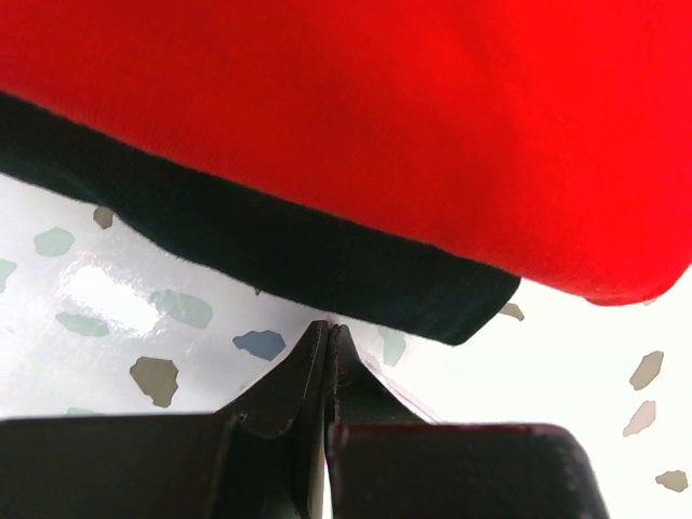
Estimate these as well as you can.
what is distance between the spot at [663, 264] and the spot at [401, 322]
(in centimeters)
I get 6.4 centimeters.
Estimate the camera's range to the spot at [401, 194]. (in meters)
0.071 meters or so.
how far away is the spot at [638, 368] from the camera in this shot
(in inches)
Depth: 7.2 inches.
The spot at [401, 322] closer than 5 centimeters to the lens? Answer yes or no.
no
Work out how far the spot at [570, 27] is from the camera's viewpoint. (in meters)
Approximately 0.066 meters.
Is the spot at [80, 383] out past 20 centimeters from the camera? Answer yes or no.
no
